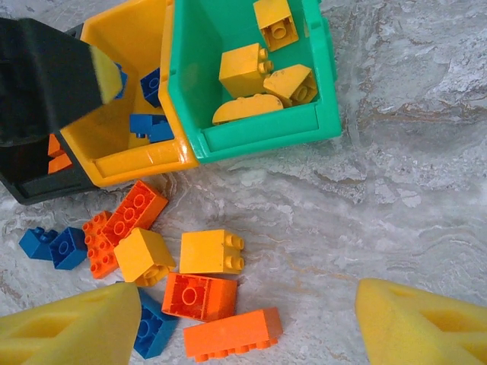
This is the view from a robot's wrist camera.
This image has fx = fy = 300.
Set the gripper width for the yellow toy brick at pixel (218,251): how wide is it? approx. 3.1 centimeters
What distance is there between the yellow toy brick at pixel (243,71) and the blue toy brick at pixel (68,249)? approx. 24.8 centimeters
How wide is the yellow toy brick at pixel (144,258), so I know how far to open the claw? approx. 4.1 centimeters
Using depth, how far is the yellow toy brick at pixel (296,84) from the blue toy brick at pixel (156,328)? approx. 22.7 centimeters
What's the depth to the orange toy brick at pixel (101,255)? approx. 29.6 centimeters
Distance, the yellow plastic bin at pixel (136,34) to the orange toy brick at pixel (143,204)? approx. 19.5 centimeters
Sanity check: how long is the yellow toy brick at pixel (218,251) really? approx. 4.7 centimeters
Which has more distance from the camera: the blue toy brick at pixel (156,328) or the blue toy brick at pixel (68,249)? the blue toy brick at pixel (68,249)
